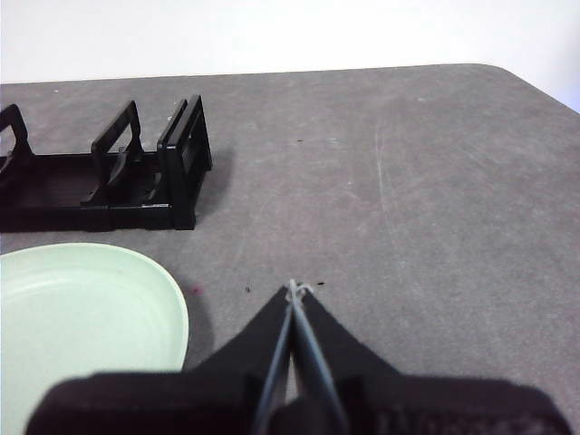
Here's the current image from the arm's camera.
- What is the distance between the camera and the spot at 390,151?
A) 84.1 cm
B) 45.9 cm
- B)
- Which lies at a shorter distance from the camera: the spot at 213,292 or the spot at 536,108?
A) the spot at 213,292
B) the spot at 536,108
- A)
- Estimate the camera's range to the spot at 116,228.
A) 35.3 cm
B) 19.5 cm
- A)
